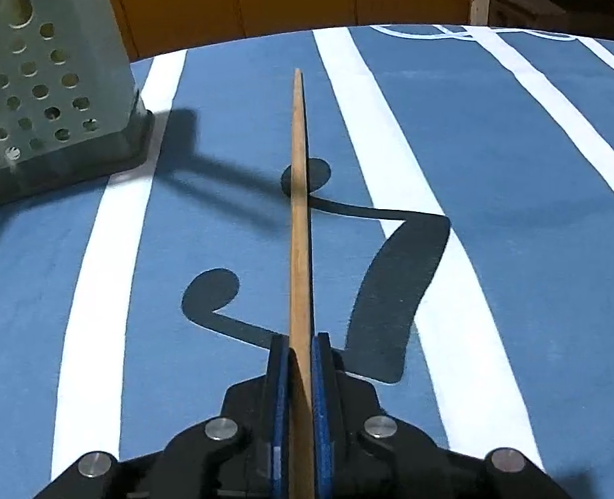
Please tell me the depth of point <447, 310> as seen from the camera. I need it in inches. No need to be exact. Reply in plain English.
Close to 5 in.

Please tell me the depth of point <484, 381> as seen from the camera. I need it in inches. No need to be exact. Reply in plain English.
Close to 5 in.

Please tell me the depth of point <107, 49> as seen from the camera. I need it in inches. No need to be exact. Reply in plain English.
Close to 7 in.

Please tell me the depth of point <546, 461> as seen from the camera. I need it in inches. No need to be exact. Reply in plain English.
Close to 4 in.

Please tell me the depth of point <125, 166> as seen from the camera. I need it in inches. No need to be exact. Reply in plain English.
Close to 8 in.

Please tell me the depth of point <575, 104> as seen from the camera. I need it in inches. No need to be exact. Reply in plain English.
Close to 9 in.

